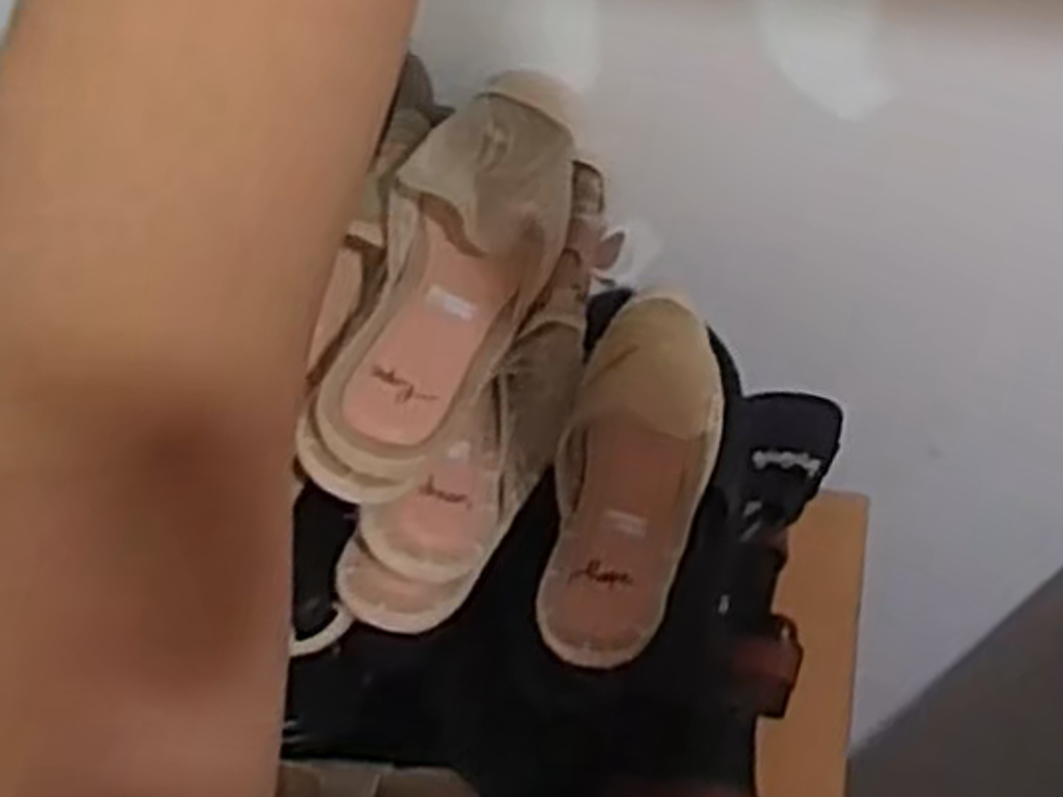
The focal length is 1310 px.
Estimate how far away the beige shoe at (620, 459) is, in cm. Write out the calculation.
Edges: (684, 303), (562, 661)
Real size across the line of sight ≈ 20.8 cm
Size in the image = √((684 - 562)² + (661 - 303)²) = 378 px
Distance = focal length × real size / size in the image = 1310 × 20.8 / 378 = 72.1 cm
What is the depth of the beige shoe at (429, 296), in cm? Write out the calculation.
Edges: (522, 77), (369, 504)
Real size across the line of sight ≈ 23.8 cm
Size in the image = √((522 - 369)² + (504 - 77)²) = 454 px
Distance = focal length × real size / size in the image = 1310 × 23.8 / 454 = 68.7 cm
